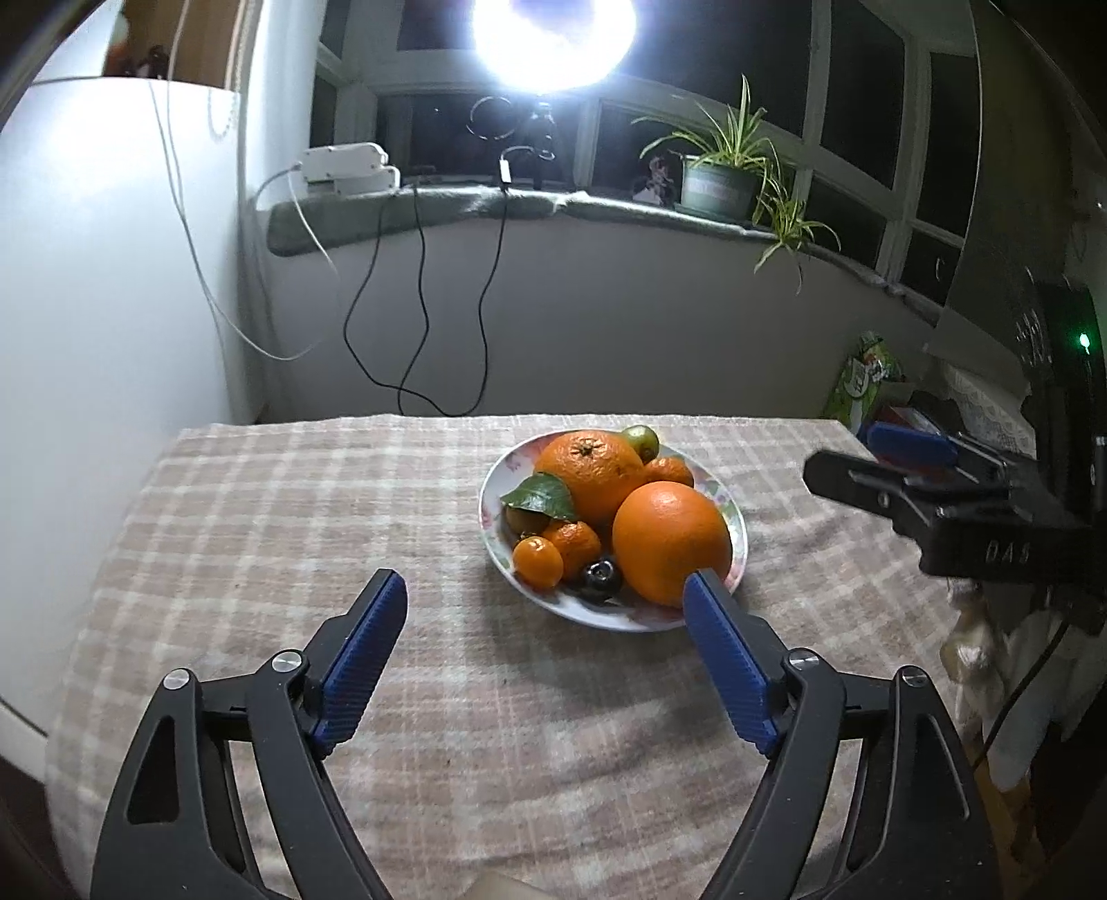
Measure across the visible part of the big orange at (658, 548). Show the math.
Physical size ≈ 5.9 cm
Edges: (623, 573), (716, 508)
Size in the image = sqrt((716 - 623)^2 + (573 - 508)^2) = 113 px
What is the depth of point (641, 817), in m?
0.14
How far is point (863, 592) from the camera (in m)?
0.26
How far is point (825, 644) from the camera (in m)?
0.22
